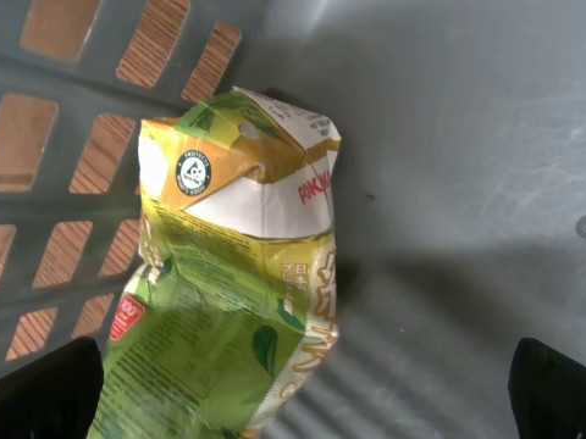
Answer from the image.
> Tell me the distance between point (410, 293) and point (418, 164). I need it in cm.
Around 4.3cm.
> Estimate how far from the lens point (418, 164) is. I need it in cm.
Around 12.6cm.
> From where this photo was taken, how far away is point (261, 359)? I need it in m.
Around 0.120m.
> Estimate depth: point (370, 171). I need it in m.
Around 0.132m.
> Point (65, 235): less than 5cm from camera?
No.
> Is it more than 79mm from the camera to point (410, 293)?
Yes.
